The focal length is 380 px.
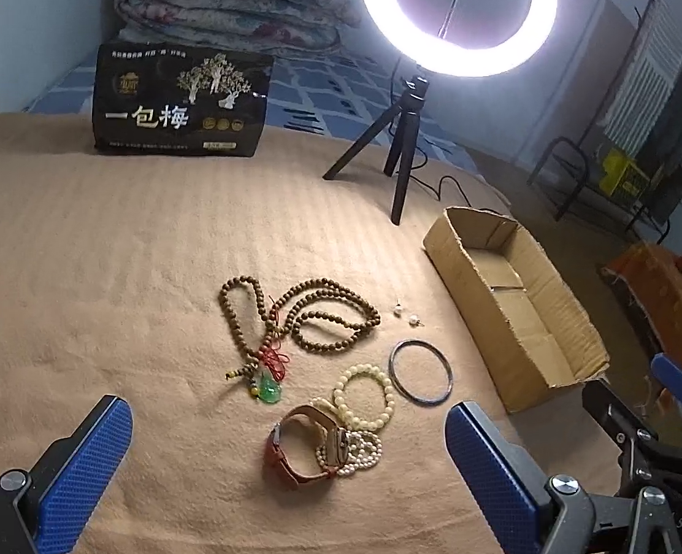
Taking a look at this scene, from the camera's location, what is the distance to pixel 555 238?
1.609 m

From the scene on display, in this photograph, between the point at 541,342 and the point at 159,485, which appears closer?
the point at 159,485

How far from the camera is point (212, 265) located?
35.5cm

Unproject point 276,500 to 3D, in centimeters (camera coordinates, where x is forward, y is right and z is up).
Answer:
(22.9, -4.1, -15.6)

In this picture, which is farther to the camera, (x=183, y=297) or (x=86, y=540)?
(x=183, y=297)

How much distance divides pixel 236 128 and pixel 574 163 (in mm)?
2296

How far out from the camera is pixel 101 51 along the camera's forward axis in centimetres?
33.5

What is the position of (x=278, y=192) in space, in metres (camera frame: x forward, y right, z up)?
(0.478, -0.079, 0.110)

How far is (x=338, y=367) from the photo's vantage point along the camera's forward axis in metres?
0.326

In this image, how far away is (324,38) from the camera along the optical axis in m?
1.031

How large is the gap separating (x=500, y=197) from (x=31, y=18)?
40.40 inches

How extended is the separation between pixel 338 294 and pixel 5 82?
0.675 metres

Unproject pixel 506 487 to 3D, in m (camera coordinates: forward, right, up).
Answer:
(0.074, 0.042, -0.049)

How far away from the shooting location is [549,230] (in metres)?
1.645

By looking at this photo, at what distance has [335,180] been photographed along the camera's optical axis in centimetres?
54.7

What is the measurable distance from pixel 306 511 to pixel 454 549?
0.435 ft

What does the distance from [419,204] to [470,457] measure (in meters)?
0.527

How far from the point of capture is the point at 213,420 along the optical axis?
0.831ft

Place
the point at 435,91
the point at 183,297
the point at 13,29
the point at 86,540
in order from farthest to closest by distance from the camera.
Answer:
the point at 435,91 → the point at 13,29 → the point at 183,297 → the point at 86,540

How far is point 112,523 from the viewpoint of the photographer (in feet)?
0.570

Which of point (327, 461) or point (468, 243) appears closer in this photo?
point (327, 461)

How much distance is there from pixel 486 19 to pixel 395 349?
0.418 metres

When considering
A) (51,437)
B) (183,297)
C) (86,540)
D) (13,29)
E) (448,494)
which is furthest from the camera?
(13,29)
